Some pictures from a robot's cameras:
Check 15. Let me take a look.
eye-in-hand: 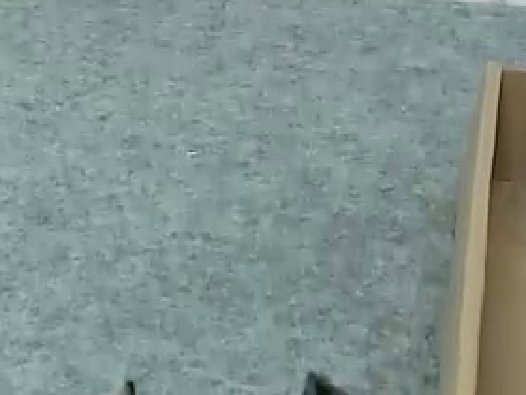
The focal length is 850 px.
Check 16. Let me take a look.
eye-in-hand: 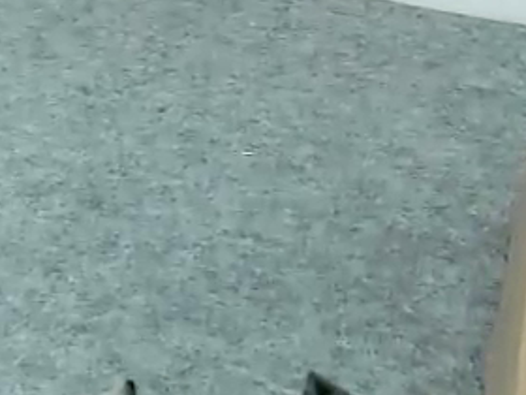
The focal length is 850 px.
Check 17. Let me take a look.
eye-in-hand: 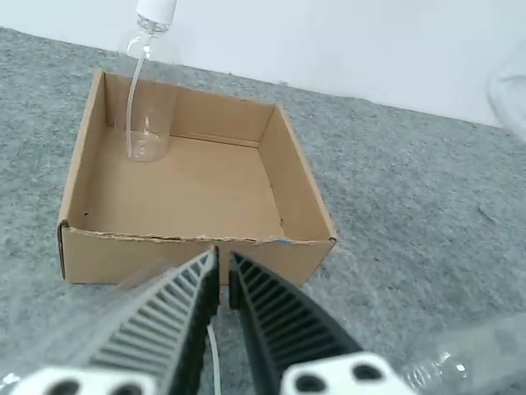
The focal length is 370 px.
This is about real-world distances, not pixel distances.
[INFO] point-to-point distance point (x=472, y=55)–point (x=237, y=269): 53.7 centimetres
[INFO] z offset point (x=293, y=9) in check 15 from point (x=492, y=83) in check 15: 13.3 centimetres
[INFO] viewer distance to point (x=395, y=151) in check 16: 36.9 centimetres
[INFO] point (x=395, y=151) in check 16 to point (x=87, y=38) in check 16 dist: 16.4 centimetres
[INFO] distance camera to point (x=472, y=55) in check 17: 51.4 centimetres
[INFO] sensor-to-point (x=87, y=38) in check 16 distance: 42.2 centimetres
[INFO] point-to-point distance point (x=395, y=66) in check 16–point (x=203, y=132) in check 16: 10.5 centimetres
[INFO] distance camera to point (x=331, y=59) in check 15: 41.0 centimetres
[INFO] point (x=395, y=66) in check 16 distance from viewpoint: 41.9 centimetres
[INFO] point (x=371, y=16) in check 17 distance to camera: 45.6 centimetres
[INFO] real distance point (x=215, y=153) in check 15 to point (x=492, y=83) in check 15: 11.0 centimetres
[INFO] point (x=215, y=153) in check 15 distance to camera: 34.6 centimetres
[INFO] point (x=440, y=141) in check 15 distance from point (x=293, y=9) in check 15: 12.2 centimetres
